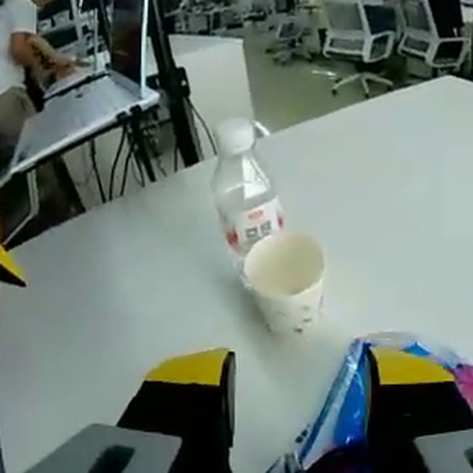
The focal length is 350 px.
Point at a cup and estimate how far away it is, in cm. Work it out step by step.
Location: (284, 265)
Edge pixels: (284, 232), (284, 334)
Size in the image = 334 − 232 = 102 px
Physical size ≈ 8.9 cm
Depth = focal length × physical size / size in the image = 350 × 8.9 / 102 = 30.5 cm
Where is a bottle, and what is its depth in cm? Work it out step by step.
Location: (245, 194)
Edge pixels: (220, 124), (258, 238)
Size in the image = √((258 − 220)² + (238 − 124)²) = 120 px
Physical size ≈ 10.2 cm
Depth = focal length × physical size / size in the image = 350 × 10.2 / 120 = 29.7 cm
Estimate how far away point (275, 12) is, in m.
4.89
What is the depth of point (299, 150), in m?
0.60
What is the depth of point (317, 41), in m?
4.29
